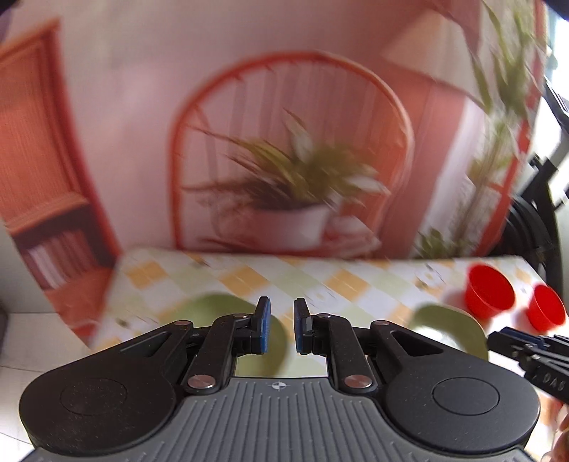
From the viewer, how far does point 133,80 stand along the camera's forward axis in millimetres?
258

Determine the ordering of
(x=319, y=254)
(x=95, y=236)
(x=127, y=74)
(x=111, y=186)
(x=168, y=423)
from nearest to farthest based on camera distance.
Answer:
1. (x=168, y=423)
2. (x=127, y=74)
3. (x=111, y=186)
4. (x=95, y=236)
5. (x=319, y=254)

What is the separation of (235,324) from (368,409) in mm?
62

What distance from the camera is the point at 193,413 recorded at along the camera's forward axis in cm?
4.7

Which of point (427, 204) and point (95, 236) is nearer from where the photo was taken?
point (95, 236)

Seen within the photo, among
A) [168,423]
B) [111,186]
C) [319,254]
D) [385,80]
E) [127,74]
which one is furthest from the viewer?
[319,254]

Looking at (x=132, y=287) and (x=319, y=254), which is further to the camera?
(x=319, y=254)

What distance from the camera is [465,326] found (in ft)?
1.023

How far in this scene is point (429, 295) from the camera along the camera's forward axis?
40.7 centimetres

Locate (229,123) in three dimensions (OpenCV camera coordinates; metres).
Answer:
(-0.068, -0.157, 0.332)

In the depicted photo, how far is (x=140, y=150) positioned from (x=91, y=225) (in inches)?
7.24

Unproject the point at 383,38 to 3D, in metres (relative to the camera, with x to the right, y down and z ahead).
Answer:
(0.151, -0.292, 0.281)

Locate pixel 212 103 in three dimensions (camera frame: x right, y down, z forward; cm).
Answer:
(-8.7, -17.8, 30.7)

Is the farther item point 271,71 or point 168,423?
point 271,71

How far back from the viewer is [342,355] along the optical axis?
0.234 feet

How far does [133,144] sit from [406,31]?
1.449ft

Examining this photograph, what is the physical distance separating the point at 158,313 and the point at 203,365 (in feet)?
1.073

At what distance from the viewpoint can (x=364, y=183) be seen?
458 millimetres

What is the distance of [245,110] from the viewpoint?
12.75 inches

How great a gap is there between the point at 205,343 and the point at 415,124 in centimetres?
47.5

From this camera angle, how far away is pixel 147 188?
379mm

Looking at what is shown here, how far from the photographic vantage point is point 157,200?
0.400m

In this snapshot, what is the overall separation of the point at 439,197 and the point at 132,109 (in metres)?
0.629
